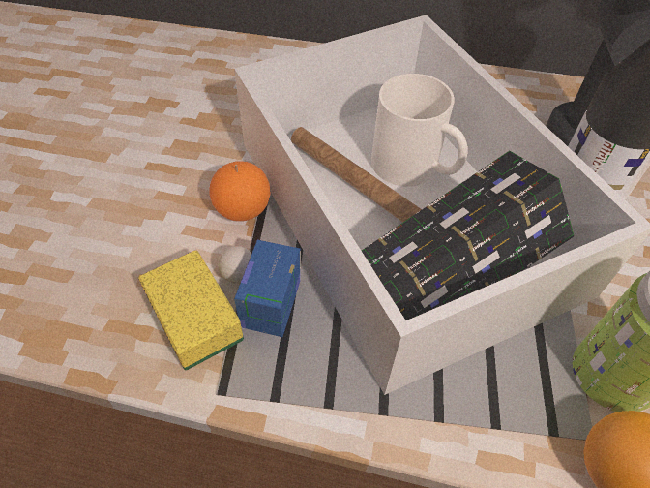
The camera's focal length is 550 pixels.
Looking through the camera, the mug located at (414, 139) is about 626mm away.
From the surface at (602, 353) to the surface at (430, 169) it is 287mm.
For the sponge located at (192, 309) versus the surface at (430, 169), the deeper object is the surface at (430, 169).
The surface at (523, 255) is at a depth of 524mm.
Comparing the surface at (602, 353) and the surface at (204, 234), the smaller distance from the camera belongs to the surface at (602, 353).
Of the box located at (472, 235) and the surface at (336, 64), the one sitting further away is the surface at (336, 64).
